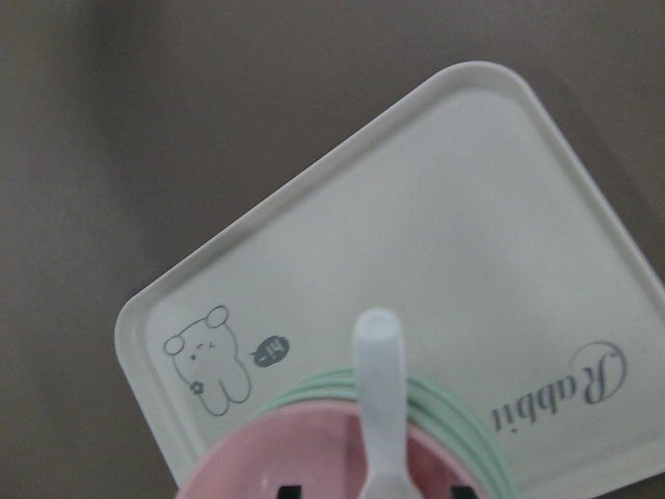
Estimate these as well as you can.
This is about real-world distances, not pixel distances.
The distance separating point (23, 181) and point (577, 440) is roughly 427 millimetres.
The distance separating point (51, 252) and point (536, 38) is roughly 368 millimetres.
The distance separating point (475, 17) and point (8, 135) is roughly 365 millimetres.
The camera is separated from point (536, 38) by 248 millimetres.
Point (8, 135) lies at roughly 388 millimetres from the camera.
Point (51, 252) is at a depth of 376 millimetres.
From the lens, point (475, 17) is about 259 millimetres away.
In the comparison between point (484, 156) and point (23, 181), the closer to the camera is point (484, 156).
